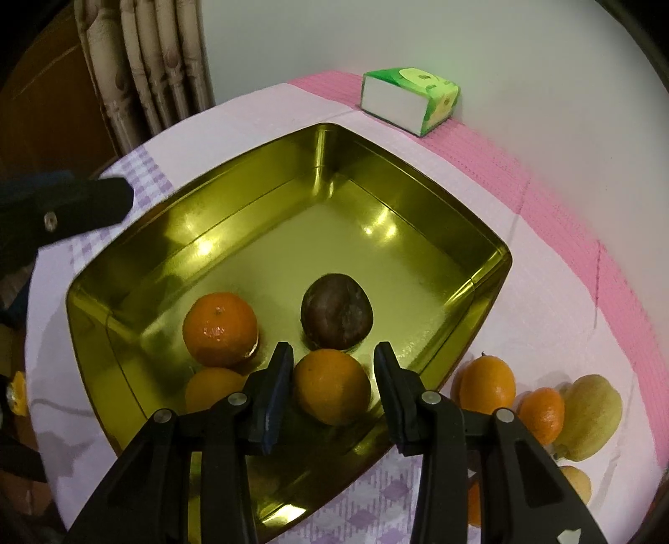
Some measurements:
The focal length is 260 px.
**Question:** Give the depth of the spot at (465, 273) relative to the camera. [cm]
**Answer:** 17.4 centimeters

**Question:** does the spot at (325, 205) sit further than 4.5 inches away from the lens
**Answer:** yep

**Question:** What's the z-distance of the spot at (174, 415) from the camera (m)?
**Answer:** 0.064 meters

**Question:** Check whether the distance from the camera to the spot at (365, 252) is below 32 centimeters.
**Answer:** yep

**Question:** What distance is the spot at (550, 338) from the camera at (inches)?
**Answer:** 6.2 inches

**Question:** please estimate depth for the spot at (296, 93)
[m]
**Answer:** 0.308 meters

